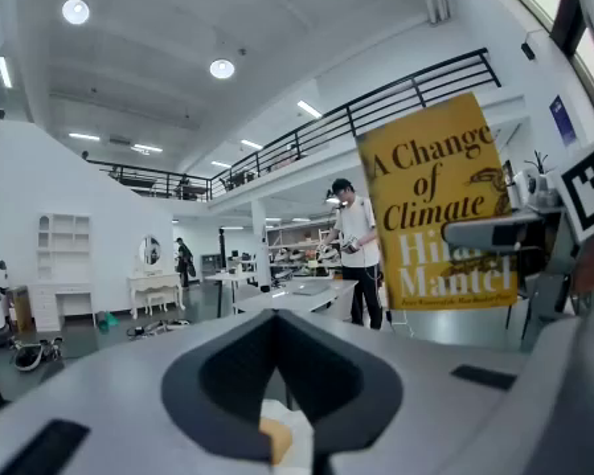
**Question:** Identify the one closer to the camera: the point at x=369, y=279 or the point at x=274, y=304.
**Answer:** point at x=274, y=304

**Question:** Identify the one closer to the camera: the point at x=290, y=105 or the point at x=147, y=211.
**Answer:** point at x=147, y=211

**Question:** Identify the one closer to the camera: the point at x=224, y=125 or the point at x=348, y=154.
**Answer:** point at x=348, y=154

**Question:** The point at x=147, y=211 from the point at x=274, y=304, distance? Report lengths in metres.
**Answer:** 3.68

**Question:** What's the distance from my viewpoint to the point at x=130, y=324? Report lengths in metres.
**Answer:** 2.50

